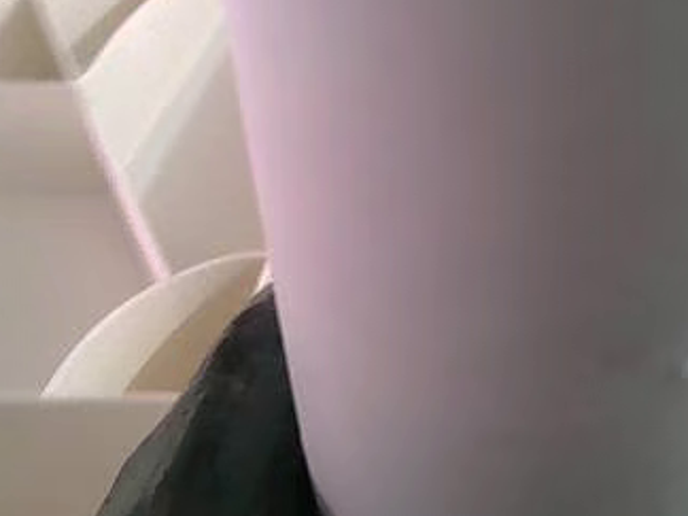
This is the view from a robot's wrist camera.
Determine whether the point at (168, 5) is positioned at a distance of less than 0.2 m from the camera. Yes or no?
No.
In terms of distance from the camera, by what margin does the point at (162, 7) exceed the point at (608, 79) (m)? Number only.
0.239
What's the depth to the point at (183, 449) (m)? Number only.
0.065
